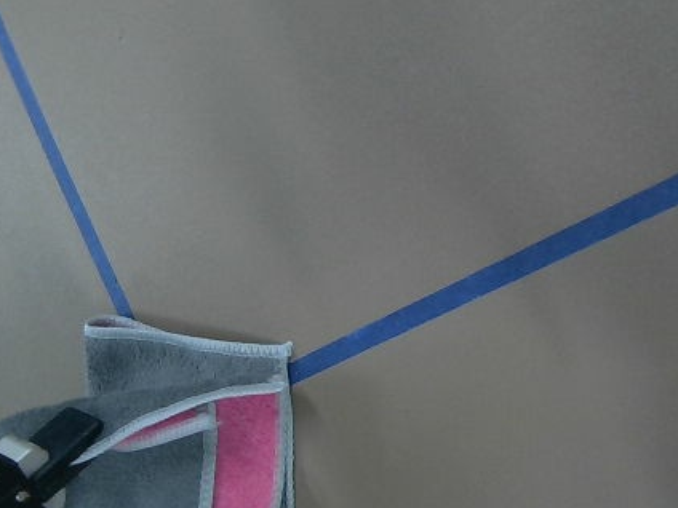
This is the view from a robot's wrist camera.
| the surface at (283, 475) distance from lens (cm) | 35.4 |
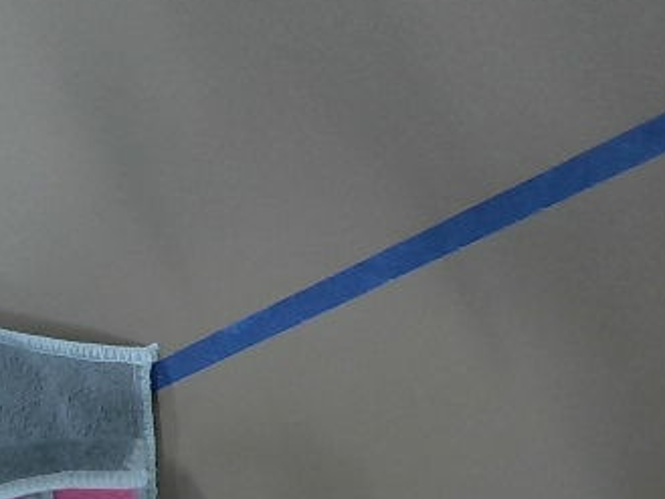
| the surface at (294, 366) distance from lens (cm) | 32.3 |
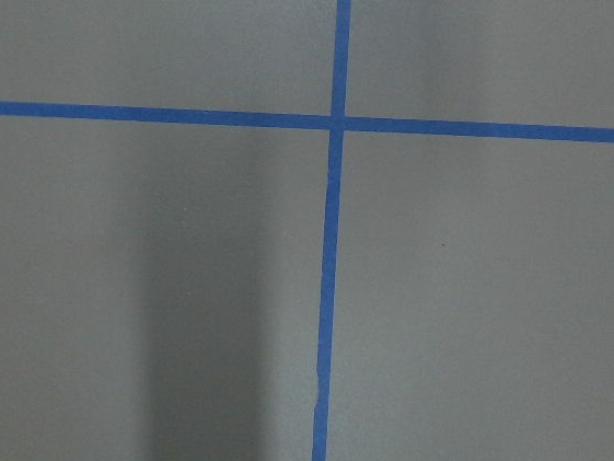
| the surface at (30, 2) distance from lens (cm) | 38.2 |
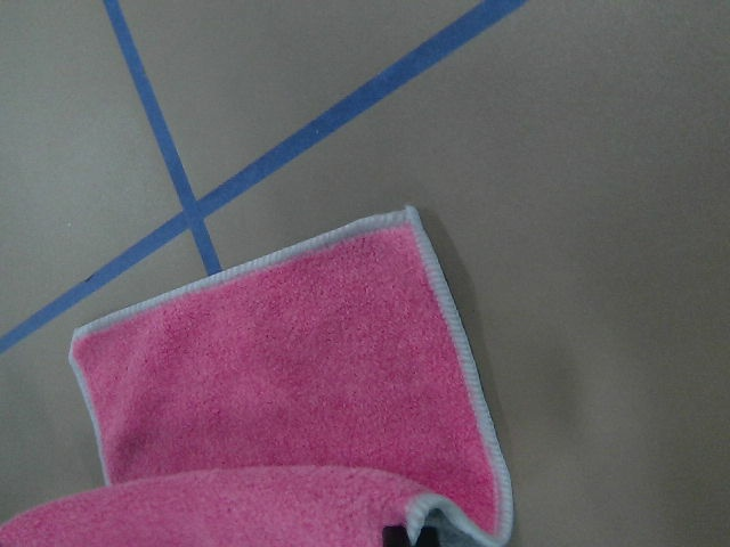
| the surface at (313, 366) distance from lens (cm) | 24.9 |
